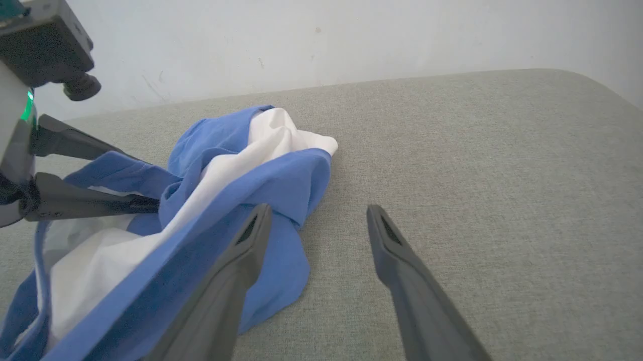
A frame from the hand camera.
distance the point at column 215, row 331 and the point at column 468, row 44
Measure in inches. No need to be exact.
24in
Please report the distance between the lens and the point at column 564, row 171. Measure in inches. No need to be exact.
9in
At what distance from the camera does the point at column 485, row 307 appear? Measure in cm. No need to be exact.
16cm
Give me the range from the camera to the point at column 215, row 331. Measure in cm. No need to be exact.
6cm
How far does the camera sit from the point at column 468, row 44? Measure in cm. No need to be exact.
48cm
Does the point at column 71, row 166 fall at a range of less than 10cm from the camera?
No
